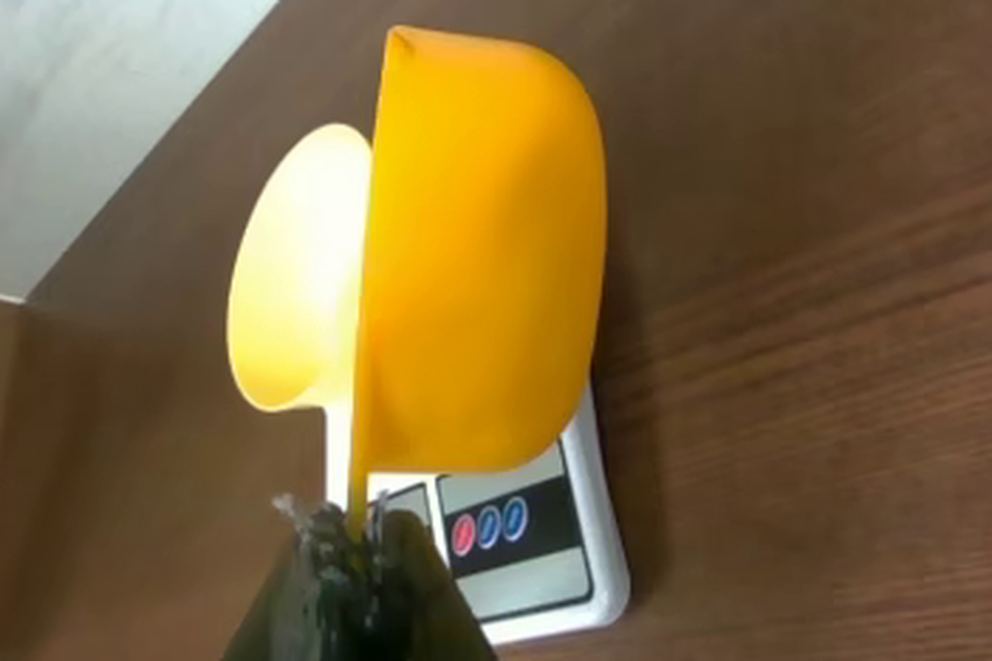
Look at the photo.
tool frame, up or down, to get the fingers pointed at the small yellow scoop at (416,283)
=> up
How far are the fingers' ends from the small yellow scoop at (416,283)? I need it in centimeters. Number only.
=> 2.9
